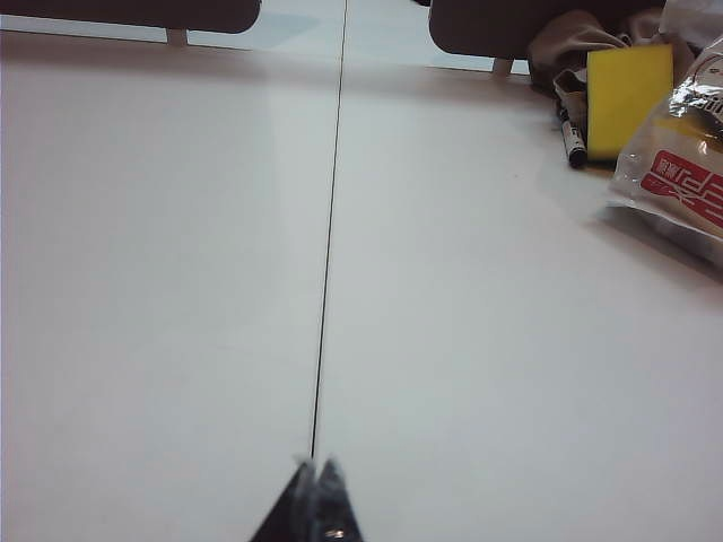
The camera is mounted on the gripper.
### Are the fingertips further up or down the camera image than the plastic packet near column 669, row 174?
down

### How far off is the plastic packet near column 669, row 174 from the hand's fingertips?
34.8 cm

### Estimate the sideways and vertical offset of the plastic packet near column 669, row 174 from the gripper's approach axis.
right by 20.8 cm, down by 4.7 cm

